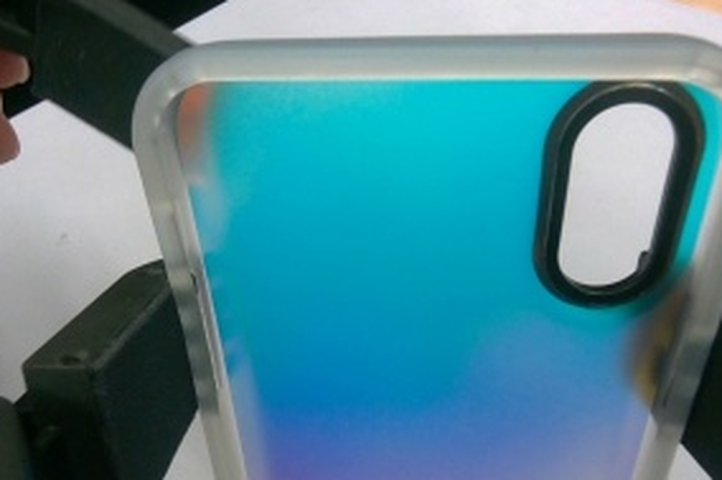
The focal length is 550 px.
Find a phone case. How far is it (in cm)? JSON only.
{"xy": [448, 389], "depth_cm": 7.7}
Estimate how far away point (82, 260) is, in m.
0.290
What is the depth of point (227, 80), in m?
0.065
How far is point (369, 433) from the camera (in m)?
0.082
